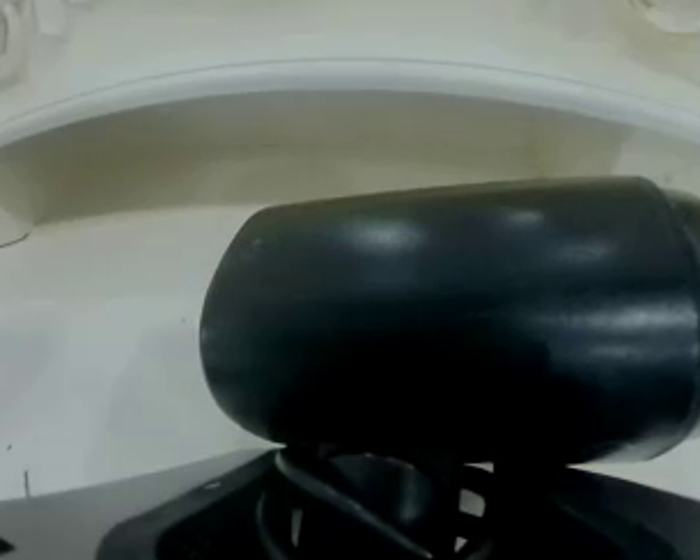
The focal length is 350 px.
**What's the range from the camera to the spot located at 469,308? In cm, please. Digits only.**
6.7

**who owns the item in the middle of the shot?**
The photo doesn't show who owns it, so I can't tell.

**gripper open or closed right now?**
Can't tell, the fingers aren't clearly visible in this view.

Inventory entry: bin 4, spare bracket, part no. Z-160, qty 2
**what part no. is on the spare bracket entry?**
Z-160

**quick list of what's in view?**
A glossy black rounded cylinder, a pale surface with a curved raised edge, and dark parts with a black cord-like loop at the bottom.

